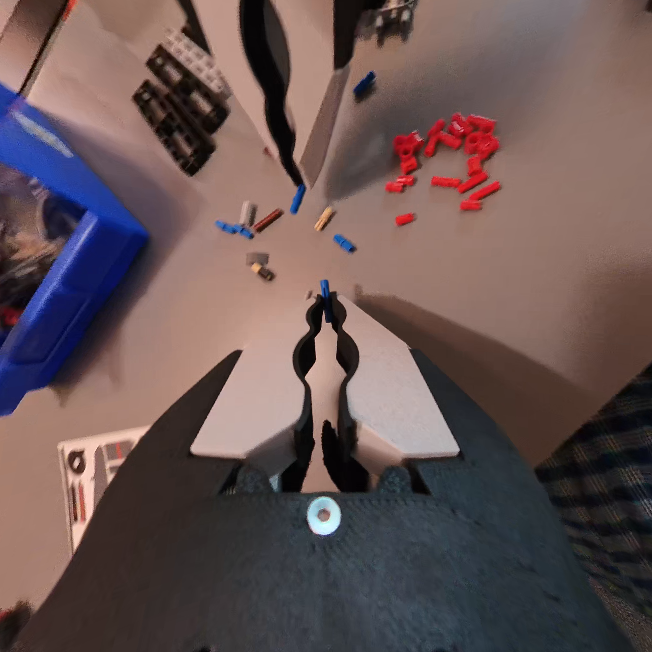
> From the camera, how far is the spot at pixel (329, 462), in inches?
About 7 in.
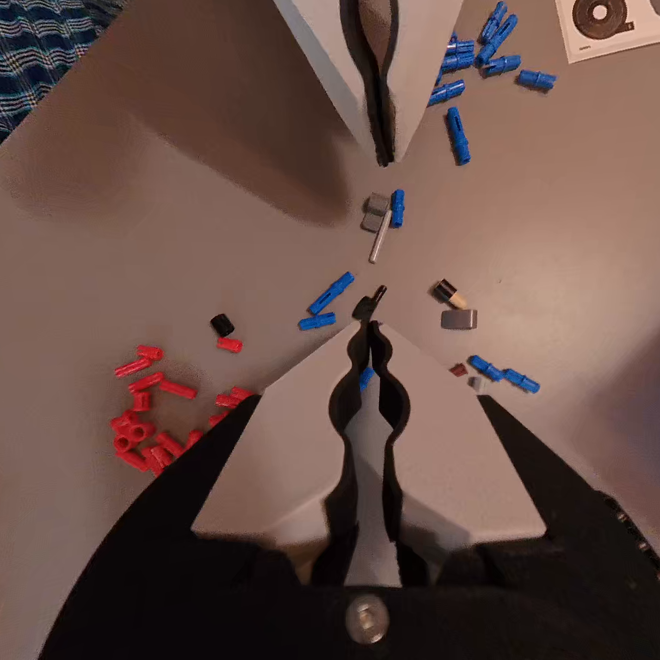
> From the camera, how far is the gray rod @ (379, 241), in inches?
About 7 in.
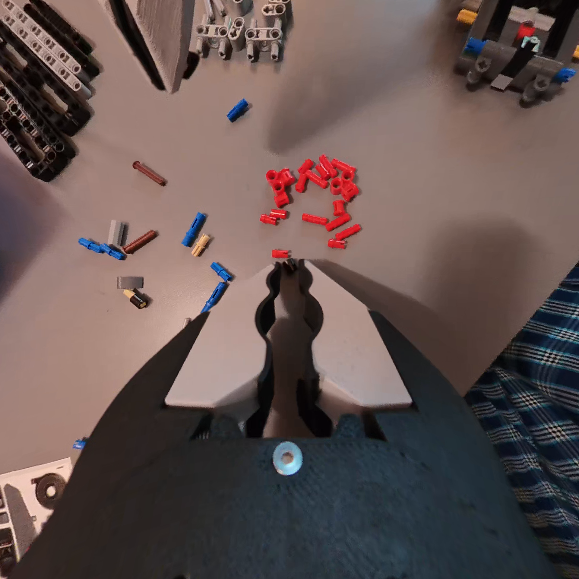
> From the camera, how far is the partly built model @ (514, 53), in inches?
About 5 in.
